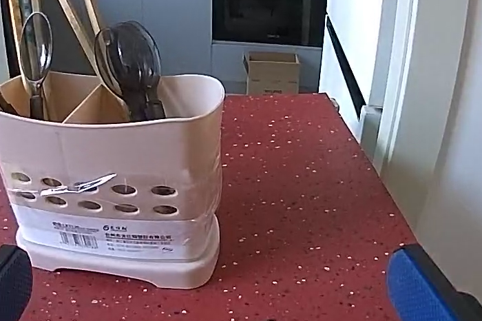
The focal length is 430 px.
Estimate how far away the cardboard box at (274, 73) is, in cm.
189.8
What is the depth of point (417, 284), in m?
0.087
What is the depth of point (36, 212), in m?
0.268
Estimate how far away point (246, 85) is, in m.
2.047
